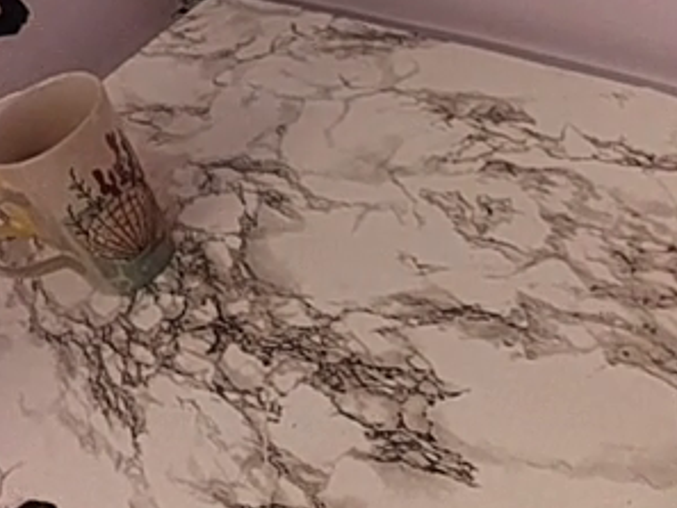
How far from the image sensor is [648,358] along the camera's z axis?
15.95 inches

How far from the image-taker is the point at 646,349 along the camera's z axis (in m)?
0.409

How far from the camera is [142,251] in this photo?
53.3cm

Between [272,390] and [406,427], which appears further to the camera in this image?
[272,390]

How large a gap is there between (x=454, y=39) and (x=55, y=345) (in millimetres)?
411

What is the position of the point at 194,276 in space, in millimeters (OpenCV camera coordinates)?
(-100, 17, 544)

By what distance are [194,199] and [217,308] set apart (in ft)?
0.384

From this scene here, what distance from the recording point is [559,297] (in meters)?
0.449

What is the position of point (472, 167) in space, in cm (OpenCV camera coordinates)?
(9.4, -6.0, 53.9)

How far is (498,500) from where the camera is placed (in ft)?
1.245

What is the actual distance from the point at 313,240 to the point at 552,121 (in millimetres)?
191

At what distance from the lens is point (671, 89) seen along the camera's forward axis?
53.3cm

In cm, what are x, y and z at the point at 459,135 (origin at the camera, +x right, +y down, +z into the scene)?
(8.8, -8.6, 56.3)

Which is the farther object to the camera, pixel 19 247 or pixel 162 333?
pixel 19 247

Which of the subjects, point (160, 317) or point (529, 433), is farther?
point (160, 317)

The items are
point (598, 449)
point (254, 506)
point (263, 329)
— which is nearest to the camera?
point (598, 449)

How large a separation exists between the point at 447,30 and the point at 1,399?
0.477 metres

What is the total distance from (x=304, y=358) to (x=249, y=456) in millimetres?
70

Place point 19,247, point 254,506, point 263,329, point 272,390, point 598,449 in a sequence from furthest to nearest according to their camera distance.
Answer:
point 19,247, point 263,329, point 272,390, point 254,506, point 598,449

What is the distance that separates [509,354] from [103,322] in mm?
280

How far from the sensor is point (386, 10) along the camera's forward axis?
0.712 meters

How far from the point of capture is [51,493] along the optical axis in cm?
45.4

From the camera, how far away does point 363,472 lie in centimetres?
41.2
